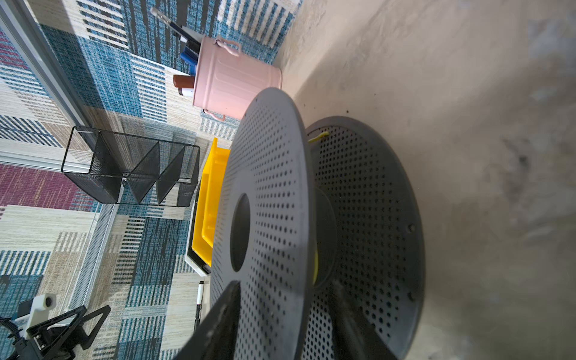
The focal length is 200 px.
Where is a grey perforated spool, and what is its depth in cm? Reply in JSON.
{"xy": [268, 169], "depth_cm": 11.4}
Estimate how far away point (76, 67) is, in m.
0.42
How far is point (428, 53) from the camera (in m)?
0.11
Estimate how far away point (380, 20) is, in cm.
14.7
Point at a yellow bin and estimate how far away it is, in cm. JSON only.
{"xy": [214, 168], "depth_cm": 29.3}
